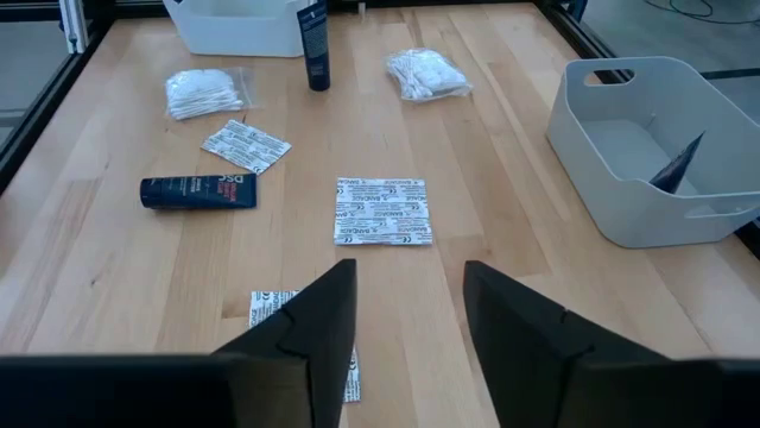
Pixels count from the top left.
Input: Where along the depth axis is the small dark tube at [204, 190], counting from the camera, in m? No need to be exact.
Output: The depth is 0.37 meters.
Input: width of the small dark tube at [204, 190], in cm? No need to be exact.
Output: My estimate is 3 centimeters.
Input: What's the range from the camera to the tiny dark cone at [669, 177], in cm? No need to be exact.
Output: Depth: 30 centimeters.
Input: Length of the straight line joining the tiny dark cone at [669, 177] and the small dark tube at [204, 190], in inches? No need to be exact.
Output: Roughly 16 inches.
